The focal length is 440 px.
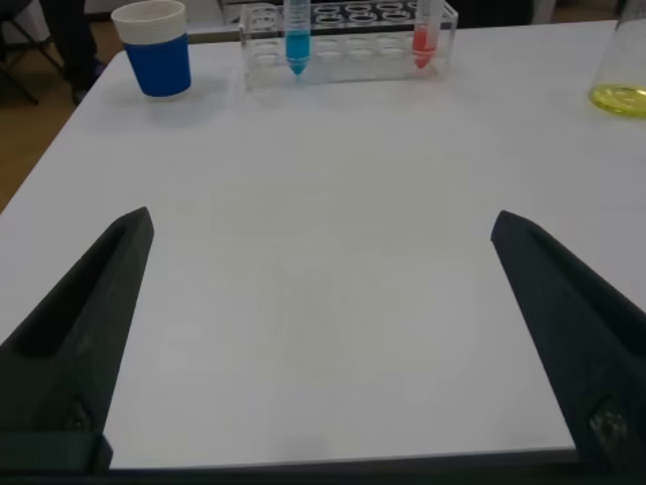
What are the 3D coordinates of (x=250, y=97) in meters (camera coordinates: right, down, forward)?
(-0.083, -0.165, 0.491)

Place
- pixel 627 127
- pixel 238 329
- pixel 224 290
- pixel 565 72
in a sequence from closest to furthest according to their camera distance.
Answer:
pixel 238 329
pixel 224 290
pixel 627 127
pixel 565 72

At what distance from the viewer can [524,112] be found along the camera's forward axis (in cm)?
46.3

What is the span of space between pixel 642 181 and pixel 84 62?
222.2 cm

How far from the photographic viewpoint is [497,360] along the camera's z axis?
25.3 centimetres

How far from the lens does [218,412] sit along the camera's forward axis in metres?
0.226

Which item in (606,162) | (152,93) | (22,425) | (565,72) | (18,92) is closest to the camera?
(22,425)

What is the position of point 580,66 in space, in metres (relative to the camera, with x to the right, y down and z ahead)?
(0.310, -0.212, 0.546)

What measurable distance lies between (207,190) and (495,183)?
0.243 meters

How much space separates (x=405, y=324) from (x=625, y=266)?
0.161 m

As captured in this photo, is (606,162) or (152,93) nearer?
(606,162)

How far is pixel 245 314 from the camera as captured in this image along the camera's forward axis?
0.273 meters

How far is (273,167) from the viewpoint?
0.391 metres

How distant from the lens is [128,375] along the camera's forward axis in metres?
0.240

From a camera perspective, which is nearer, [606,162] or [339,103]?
[606,162]

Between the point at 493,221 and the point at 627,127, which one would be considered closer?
the point at 493,221

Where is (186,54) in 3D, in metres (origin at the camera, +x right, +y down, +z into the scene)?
(-0.155, -0.213, 0.479)

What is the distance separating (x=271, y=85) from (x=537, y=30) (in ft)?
1.313

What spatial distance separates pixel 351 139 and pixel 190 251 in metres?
0.200

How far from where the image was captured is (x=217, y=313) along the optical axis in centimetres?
27.3

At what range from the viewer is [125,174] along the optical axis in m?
0.383

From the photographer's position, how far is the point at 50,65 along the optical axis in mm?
2423

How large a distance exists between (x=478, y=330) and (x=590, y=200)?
0.174 m
